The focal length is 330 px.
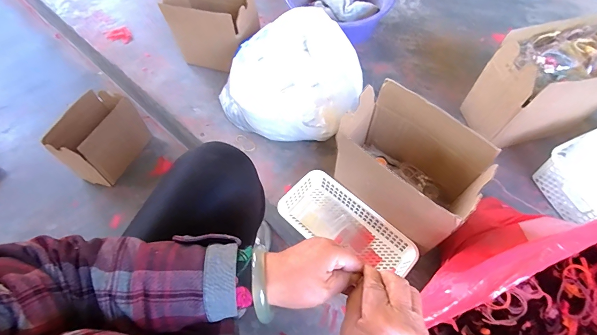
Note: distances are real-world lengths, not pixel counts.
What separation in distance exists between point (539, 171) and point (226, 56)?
0.768 m

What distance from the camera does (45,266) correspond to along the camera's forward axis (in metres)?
0.288

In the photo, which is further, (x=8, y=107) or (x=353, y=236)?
(x=8, y=107)

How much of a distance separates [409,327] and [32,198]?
1.096 m

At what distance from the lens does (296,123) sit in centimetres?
69.3

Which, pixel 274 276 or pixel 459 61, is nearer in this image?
pixel 274 276

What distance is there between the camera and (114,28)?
102.5cm

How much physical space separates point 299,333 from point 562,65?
76.4cm

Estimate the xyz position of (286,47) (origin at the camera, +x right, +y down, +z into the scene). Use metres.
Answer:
(-0.027, -0.279, 0.775)

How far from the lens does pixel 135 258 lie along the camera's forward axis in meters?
0.316

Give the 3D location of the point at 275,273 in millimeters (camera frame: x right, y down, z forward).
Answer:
(-22, 101, 317)

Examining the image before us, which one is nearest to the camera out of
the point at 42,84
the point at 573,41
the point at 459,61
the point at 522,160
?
the point at 573,41

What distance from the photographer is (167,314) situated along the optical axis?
12.25 inches

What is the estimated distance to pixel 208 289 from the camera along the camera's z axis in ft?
1.007

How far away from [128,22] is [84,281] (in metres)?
0.981

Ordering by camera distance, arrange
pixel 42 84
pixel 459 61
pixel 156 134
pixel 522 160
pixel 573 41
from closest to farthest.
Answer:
1. pixel 573 41
2. pixel 522 160
3. pixel 459 61
4. pixel 156 134
5. pixel 42 84

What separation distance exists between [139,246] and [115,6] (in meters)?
1.041

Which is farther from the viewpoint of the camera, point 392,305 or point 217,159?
point 217,159

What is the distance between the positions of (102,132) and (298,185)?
0.572 m

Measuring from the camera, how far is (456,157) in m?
0.587

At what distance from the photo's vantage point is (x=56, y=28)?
4.385 feet

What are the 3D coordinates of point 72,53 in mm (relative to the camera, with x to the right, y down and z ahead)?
(-871, -439, 1288)

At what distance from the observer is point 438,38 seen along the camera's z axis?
0.963 metres
